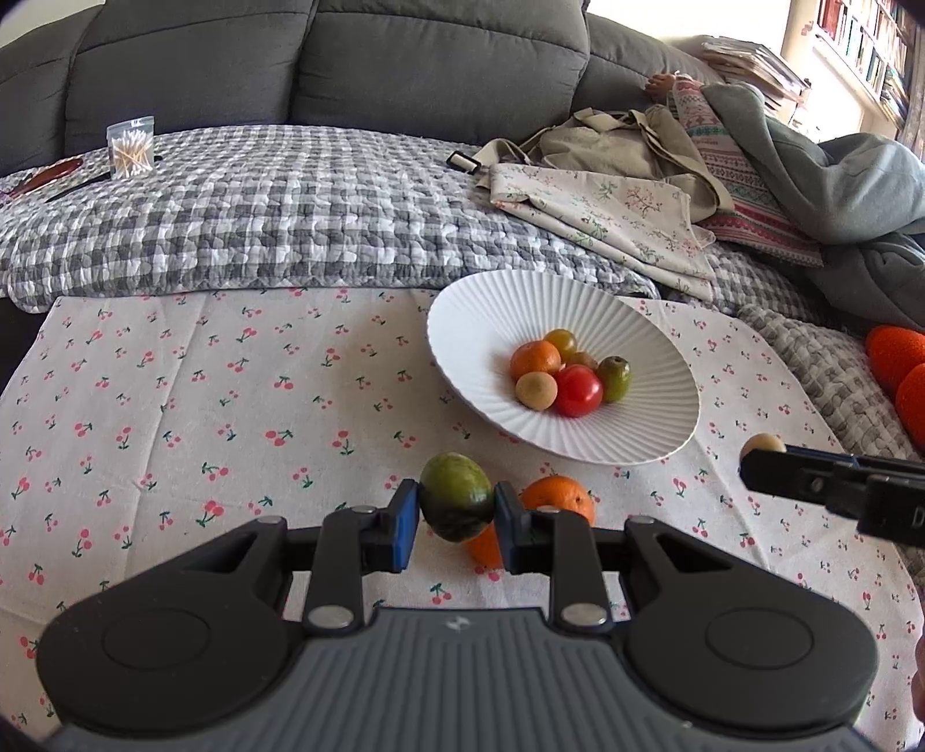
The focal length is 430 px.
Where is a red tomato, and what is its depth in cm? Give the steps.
Pixel: (579, 398)
Opposite edges: (577, 417), (580, 364)
Apparent span = sqrt((580 - 577)**2 + (417 - 364)**2) = 53 px
Actual span ~ 3.7 cm
Distance = focal length * actual span / apparent span = 430 * 3.7 / 53 = 30.0 cm
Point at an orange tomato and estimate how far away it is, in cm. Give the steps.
Pixel: (535, 356)
Opposite edges: (509, 364), (559, 354)
Apparent span = sqrt((559 - 509)**2 + (364 - 354)**2) = 51 px
Actual span ~ 3.8 cm
Distance = focal length * actual span / apparent span = 430 * 3.8 / 51 = 32.0 cm
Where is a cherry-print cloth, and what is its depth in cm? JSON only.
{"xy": [155, 424], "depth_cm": 23.7}
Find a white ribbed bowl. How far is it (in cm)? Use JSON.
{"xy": [486, 314], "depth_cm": 34.6}
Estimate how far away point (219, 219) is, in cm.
34.0
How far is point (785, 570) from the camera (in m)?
0.231
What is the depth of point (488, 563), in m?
0.210
